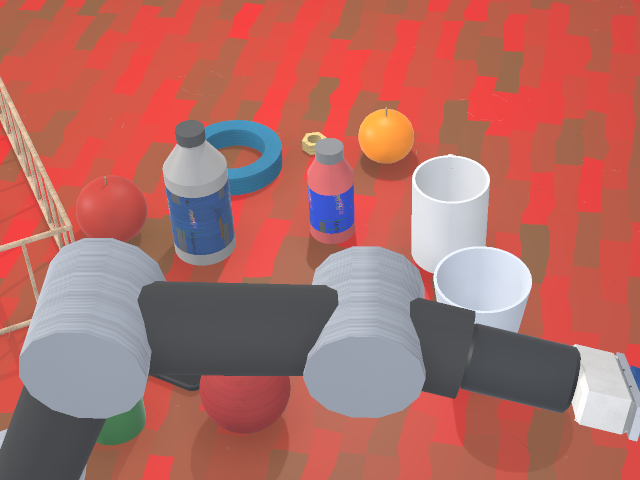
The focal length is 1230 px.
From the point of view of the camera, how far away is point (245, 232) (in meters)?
1.356

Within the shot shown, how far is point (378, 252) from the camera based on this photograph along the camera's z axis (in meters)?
0.854

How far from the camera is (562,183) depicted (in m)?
1.398

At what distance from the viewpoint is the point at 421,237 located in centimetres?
127.5

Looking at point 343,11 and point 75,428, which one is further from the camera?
point 343,11

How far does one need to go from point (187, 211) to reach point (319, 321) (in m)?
0.483

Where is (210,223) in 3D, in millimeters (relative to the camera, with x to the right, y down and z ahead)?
(-114, -17, 1283)

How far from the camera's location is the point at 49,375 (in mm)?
777

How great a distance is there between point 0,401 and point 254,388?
266 millimetres

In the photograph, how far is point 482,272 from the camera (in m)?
1.188

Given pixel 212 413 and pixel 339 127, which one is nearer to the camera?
pixel 212 413

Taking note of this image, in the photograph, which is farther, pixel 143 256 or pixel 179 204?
pixel 179 204

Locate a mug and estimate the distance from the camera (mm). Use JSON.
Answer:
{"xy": [447, 218], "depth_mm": 1239}

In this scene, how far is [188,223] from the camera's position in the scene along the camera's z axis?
4.202 feet

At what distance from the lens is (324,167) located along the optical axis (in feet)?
4.197

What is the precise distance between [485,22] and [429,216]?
510 millimetres

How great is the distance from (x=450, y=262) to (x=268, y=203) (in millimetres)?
294

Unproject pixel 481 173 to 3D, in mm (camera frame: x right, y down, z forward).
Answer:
(167, -69, 1270)
